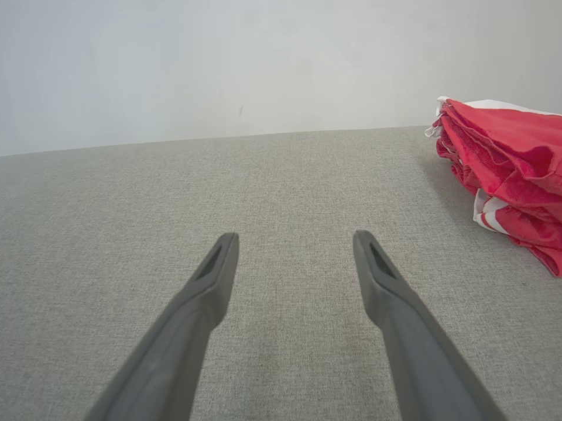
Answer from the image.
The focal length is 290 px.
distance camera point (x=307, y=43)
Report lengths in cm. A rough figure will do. 56 cm.
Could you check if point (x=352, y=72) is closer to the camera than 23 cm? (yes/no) No.
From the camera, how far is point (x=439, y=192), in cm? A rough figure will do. 26 cm.
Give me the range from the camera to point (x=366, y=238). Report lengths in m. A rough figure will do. 0.10 m.
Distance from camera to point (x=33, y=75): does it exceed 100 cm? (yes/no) No.
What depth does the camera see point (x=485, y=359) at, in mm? 146 mm.
